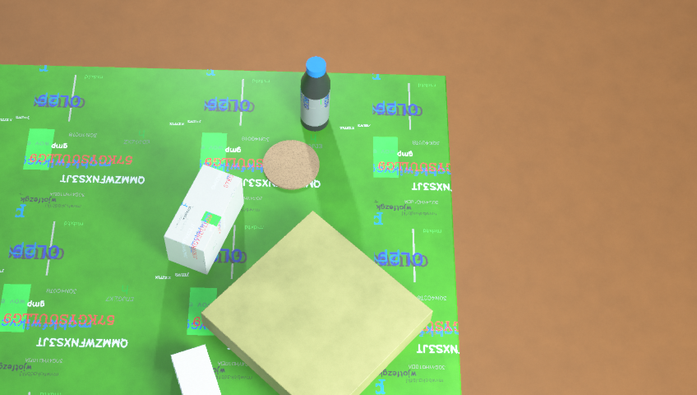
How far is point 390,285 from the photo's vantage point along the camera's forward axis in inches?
67.01

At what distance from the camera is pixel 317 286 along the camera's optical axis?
169.6 cm

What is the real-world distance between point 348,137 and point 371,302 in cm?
31.4

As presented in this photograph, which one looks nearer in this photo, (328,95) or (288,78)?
(328,95)

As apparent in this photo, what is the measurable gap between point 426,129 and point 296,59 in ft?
3.801

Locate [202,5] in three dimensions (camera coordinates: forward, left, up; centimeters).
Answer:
(306.8, 38.3, 50.4)

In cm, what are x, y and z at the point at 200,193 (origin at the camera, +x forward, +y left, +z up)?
(172.5, 21.9, 0.5)

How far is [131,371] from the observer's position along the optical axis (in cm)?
166.3

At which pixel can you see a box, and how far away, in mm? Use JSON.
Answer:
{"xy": [204, 219], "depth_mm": 1704}

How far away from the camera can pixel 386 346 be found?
1.654 m

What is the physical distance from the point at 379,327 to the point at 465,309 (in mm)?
1019

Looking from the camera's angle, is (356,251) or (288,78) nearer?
(356,251)

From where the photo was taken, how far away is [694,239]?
2.776 metres

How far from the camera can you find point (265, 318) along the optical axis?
1.668 metres

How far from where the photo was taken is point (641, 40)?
120.81 inches

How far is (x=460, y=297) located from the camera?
2.675m

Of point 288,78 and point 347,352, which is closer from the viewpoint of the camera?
point 347,352

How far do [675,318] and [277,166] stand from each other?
1.238 meters
